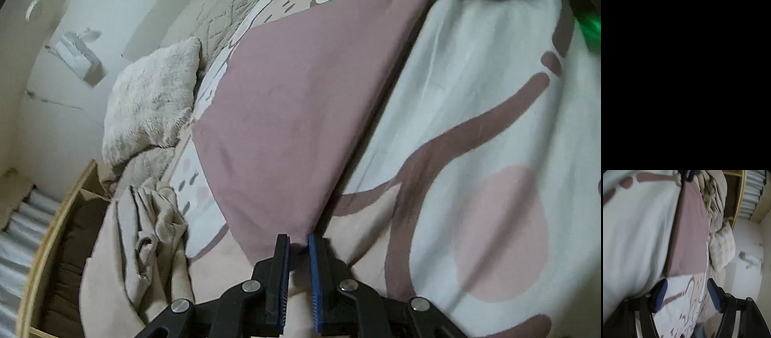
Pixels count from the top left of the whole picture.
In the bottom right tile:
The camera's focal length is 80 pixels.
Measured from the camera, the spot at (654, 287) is 9 centimetres away.
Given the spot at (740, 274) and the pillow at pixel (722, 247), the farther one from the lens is the spot at (740, 274).
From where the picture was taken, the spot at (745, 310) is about 5 centimetres away.
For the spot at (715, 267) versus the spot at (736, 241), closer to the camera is the spot at (715, 267).
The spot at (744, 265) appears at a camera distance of 103 centimetres.
